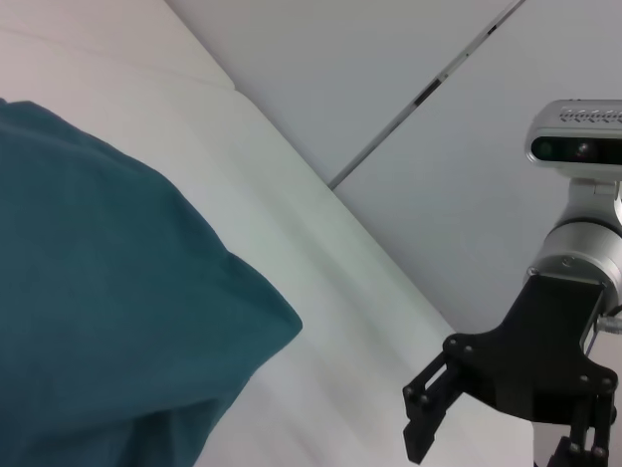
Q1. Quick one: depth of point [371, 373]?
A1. 51.3 cm

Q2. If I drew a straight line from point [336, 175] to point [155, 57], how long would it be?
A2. 28.7 cm

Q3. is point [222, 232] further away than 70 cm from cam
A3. no

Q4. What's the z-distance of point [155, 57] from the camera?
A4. 68.0 cm

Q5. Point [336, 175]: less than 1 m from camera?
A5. yes

